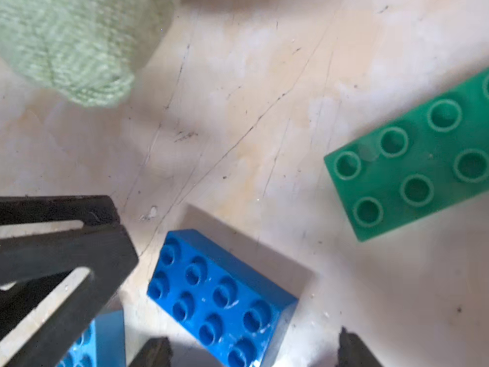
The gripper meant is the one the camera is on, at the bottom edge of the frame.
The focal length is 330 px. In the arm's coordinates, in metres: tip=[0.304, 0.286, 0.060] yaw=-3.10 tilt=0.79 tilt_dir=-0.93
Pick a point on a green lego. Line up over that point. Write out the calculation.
Green lego: at (483, 135)
Going straight down, the gripper lands at: (309, 324)
Gap right in the picture ≈ 0.064 m
Gap up in the picture ≈ 0.063 m
Picture right, in the arm's axes = (cos(yaw), sin(yaw)) = (cos(-3.10), sin(-3.10)) = (-0.999, -0.042)
Picture up, in the arm's axes = (-sin(yaw), cos(yaw)) = (0.042, -0.999)
Move = gap right × picture right + gap up × picture up = 0.064 × (-0.999, -0.042) + 0.063 × (0.042, -0.999) = (-0.061, -0.066) m
Target = tip + move = (0.304, 0.286) + (-0.061, -0.066) = (0.243, 0.220) m
Length of the move = √((-0.061)² + (-0.066)²) = 0.090 m
Lined up before moving (within 0.02 m)? 0.090 ≥ 0.02, so no
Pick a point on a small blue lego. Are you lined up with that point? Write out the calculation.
Small blue lego: at (223, 301)
Going straight down, the gripper lands at: (309, 324)
Gap right in the picture ≈ -0.031 m
Gap up in the picture ≈ 0.009 m
Picture right, in the arm's axes = (cos(yaw), sin(yaw)) = (cos(-3.10), sin(-3.10)) = (-0.999, -0.042)
Picture up, in the arm's axes = (-sin(yaw), cos(yaw)) = (0.042, -0.999)
Move = gap right × picture right + gap up × picture up = -0.031 × (-0.999, -0.042) + 0.009 × (0.042, -0.999) = (0.031, -0.008) m
Target = tip + move = (0.304, 0.286) + (0.031, -0.008) = (0.335, 0.278) m
Length of the move = √(0.031² + (-0.008)²) = 0.032 m
Lined up (within 0.02 m)? 0.032 ≥ 0.02, so no
